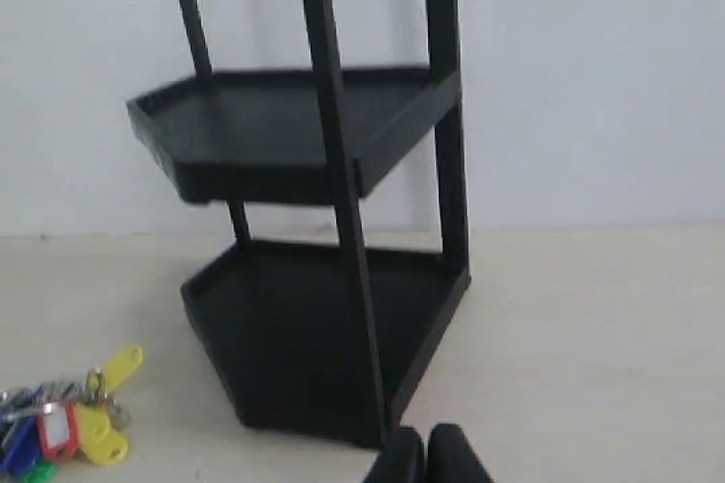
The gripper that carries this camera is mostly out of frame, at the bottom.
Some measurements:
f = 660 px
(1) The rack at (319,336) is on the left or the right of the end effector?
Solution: Left
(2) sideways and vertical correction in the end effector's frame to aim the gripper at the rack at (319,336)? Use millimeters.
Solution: 82 mm to the left, then 139 mm down
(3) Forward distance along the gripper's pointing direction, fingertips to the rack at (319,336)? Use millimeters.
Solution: 375 mm
